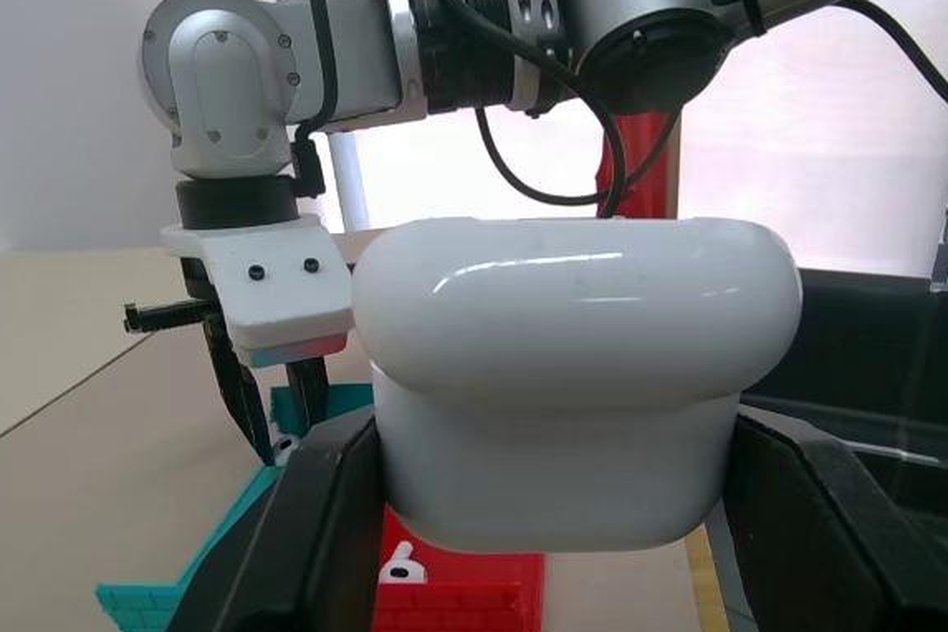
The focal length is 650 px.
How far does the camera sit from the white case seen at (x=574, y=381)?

0.076 metres.

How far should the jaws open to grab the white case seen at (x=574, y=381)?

0.049 metres.

